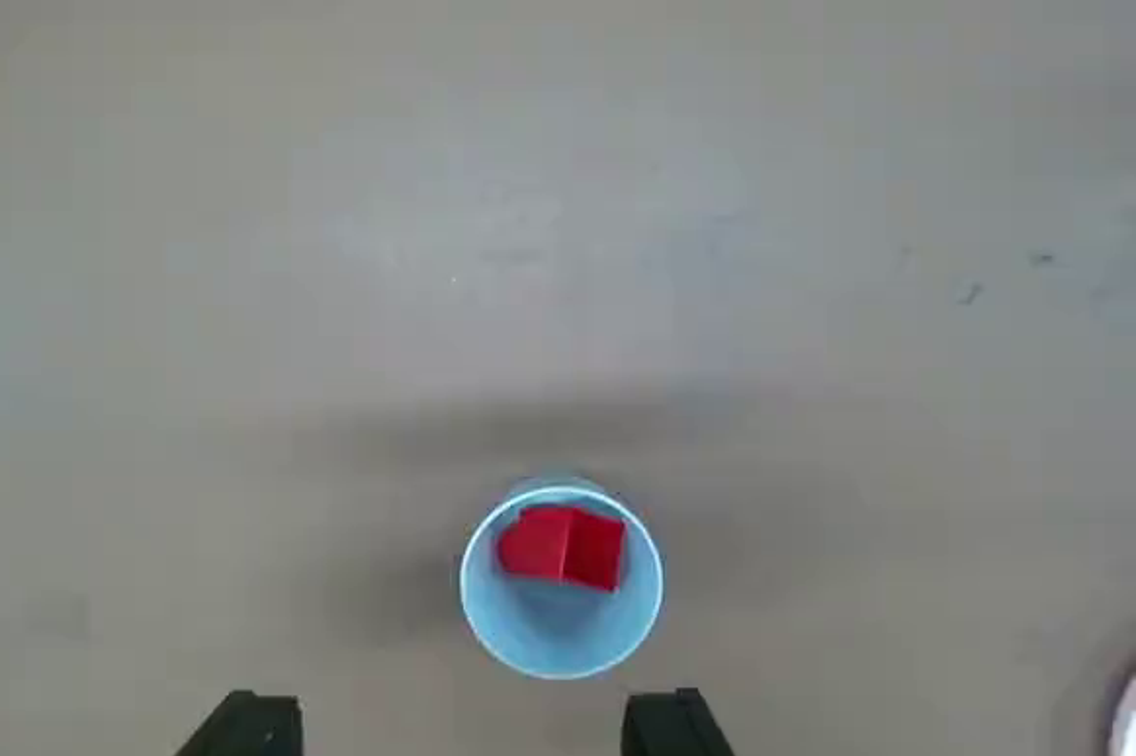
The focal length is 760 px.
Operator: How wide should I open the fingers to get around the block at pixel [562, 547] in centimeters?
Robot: 3.1 cm
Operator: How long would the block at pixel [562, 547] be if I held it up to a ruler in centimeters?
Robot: 5.7 cm
